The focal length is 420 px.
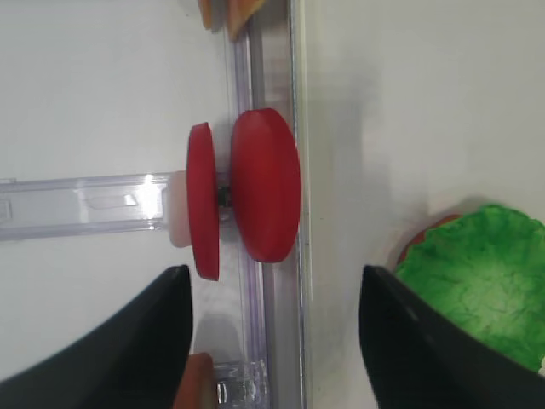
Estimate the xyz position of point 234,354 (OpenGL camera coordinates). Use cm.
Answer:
(-2.5, -10.9, -27.3)

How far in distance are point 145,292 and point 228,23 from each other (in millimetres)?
185

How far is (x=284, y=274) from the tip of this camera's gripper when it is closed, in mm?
146

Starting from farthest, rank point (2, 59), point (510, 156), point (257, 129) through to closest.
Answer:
point (510, 156)
point (2, 59)
point (257, 129)

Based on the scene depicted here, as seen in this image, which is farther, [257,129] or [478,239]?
[478,239]

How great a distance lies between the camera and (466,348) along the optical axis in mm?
76

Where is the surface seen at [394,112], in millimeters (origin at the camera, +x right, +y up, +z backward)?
(75, 46, -259)

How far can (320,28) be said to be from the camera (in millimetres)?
251

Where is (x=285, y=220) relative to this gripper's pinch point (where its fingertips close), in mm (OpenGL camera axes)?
(4, 13, -60)

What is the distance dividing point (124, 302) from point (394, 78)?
217 mm

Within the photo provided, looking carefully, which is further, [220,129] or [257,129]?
[220,129]

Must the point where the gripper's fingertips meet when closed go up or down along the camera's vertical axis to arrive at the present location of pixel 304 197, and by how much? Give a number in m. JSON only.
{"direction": "up", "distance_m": 0.021}

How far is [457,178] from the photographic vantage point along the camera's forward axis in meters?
0.266

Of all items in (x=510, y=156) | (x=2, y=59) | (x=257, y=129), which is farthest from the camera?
(x=510, y=156)

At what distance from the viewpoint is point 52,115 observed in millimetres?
246

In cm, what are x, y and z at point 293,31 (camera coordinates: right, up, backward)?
(1.2, 9.2, -24.9)

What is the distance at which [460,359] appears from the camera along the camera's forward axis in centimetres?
7.2

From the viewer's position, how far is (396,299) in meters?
0.095

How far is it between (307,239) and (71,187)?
0.482 feet

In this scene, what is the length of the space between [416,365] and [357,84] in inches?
7.98

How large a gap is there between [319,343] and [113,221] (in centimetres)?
15.3

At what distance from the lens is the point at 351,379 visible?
28.0 centimetres

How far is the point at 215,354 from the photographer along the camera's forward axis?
27.2 centimetres

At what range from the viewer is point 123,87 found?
24.8 cm

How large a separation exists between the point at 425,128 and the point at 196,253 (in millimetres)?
163

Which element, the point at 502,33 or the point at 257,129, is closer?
the point at 257,129

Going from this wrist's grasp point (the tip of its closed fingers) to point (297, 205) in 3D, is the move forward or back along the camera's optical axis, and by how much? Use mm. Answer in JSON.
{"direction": "forward", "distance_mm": 59}
